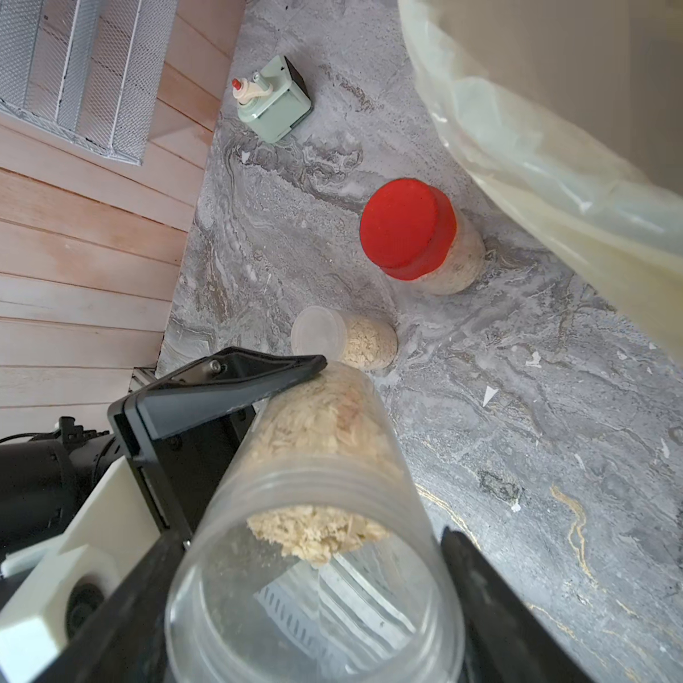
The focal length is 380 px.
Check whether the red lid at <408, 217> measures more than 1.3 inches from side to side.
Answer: Yes.
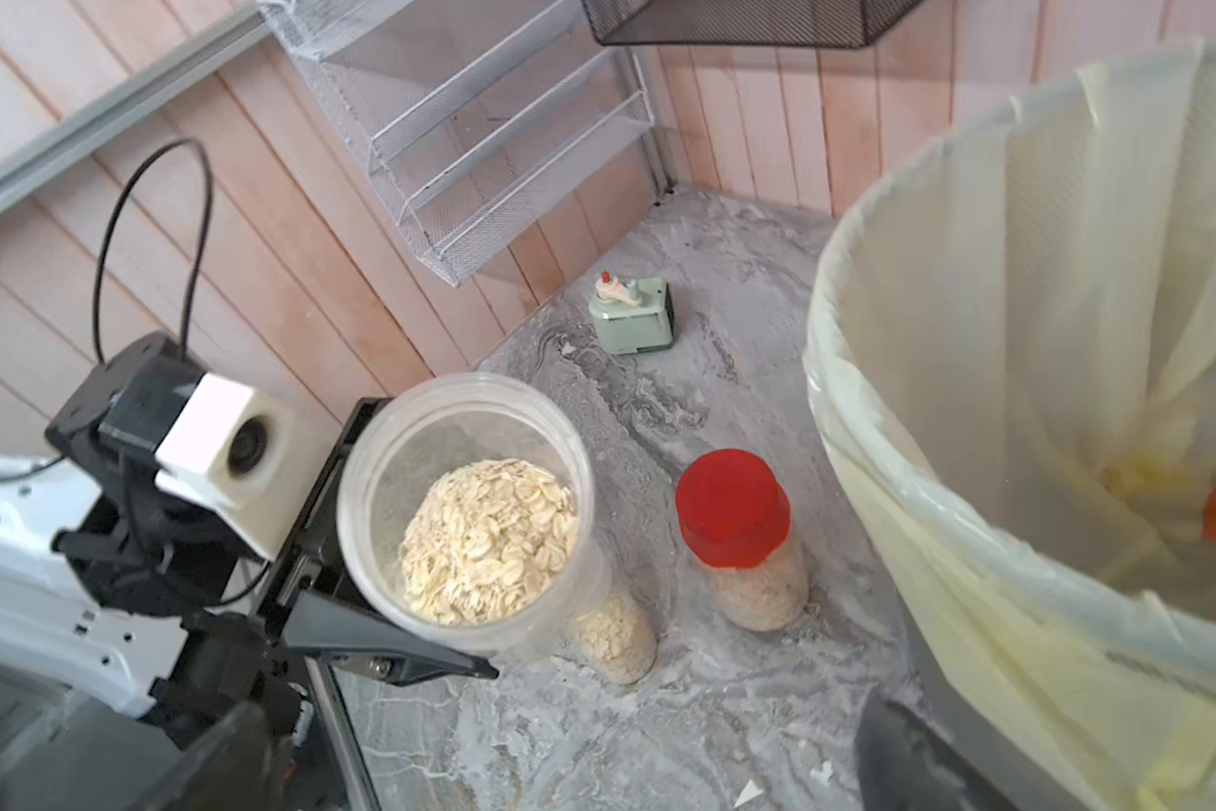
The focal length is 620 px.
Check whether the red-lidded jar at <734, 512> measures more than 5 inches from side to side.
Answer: No.
